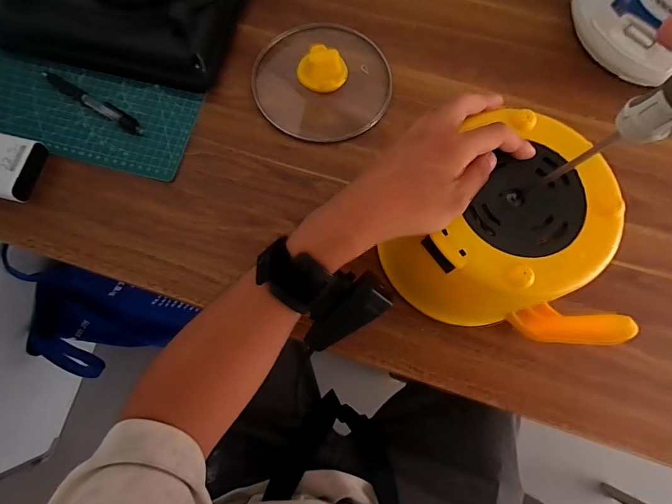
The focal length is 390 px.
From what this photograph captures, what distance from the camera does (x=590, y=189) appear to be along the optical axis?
313mm

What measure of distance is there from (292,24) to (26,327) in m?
0.76

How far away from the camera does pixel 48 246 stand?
0.37 metres

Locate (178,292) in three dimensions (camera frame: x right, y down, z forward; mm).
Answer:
(-158, 40, 375)

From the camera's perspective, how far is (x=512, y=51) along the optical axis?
1.633ft

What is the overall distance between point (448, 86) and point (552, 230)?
250mm

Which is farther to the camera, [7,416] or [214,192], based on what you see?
[7,416]

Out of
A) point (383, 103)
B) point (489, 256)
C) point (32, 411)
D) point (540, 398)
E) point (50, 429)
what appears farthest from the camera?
point (50, 429)

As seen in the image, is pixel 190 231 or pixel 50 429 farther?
pixel 50 429

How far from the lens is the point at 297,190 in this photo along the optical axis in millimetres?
418

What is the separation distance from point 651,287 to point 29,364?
1.04 metres

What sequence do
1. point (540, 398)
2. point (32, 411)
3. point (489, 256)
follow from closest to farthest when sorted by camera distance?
1. point (489, 256)
2. point (540, 398)
3. point (32, 411)

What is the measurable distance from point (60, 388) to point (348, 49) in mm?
1036

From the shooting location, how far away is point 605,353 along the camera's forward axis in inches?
15.59

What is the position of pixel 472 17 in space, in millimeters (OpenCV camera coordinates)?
(170, -297, 510)

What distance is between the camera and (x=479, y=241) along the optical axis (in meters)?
0.29

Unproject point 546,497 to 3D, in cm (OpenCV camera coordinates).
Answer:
(55.1, 65.0, 108.9)

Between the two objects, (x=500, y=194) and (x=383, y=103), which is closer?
(x=500, y=194)

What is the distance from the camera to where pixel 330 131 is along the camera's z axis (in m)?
0.44

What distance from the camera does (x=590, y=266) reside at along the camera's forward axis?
29.8 centimetres

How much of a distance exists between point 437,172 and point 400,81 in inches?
9.77

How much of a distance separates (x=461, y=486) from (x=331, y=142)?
17.19 inches

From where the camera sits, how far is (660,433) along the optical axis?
37.9 centimetres
